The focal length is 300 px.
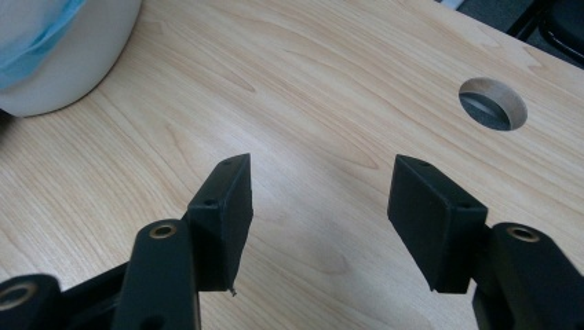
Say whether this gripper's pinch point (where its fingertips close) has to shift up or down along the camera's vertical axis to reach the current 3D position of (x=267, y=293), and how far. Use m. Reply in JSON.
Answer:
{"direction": "down", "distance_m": 0.058}

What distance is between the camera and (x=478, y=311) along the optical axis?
67 mm

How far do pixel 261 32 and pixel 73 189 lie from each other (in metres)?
0.170

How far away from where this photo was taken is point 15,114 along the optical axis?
182 mm

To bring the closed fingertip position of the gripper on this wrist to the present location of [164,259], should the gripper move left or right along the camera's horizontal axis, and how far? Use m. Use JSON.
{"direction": "left", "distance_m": 0.034}

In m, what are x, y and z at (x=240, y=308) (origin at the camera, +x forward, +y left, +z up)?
(0.146, 0.025, -0.071)

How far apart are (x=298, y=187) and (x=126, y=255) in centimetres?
9.8

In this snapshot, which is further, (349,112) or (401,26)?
(401,26)

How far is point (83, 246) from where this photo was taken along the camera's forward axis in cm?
15.4

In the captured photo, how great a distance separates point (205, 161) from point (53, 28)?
3.96 inches

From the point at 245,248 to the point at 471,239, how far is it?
0.376 ft

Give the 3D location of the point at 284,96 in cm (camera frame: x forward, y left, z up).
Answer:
(20.9, 0.5, 4.7)

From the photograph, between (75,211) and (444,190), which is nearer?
(444,190)

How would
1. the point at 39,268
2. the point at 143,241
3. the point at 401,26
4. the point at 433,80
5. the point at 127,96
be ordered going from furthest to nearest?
the point at 401,26, the point at 433,80, the point at 127,96, the point at 39,268, the point at 143,241

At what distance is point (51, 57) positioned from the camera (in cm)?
16.2

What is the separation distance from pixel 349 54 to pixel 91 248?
213 millimetres

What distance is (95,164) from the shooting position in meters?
0.175

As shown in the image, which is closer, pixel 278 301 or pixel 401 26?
pixel 278 301

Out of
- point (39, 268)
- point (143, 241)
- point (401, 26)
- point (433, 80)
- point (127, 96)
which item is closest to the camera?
point (143, 241)

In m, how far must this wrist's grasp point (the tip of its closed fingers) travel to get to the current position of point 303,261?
0.065

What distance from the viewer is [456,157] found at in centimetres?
19.6

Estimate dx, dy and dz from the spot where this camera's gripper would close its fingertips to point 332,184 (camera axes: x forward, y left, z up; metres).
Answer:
(0.068, -0.016, -0.006)

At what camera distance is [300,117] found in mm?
202

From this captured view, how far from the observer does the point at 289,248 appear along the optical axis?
16.2cm

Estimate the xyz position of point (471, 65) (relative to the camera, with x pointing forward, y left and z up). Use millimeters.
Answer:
(238, -144, 80)

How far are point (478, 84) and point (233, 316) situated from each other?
239mm

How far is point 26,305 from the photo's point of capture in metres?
0.051
